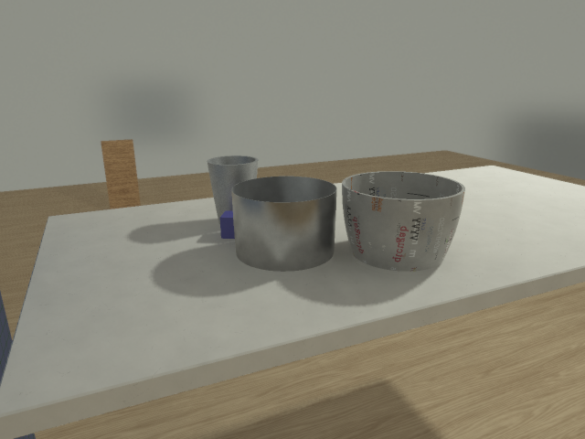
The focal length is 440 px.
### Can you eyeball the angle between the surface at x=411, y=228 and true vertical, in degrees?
7

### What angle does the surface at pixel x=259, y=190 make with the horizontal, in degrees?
90

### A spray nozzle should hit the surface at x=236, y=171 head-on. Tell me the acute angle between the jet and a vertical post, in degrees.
85

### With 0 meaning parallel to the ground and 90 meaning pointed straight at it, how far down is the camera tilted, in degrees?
18

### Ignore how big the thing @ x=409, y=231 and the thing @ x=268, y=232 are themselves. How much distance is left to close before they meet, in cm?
0.9

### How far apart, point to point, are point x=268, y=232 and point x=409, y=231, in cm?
20.5

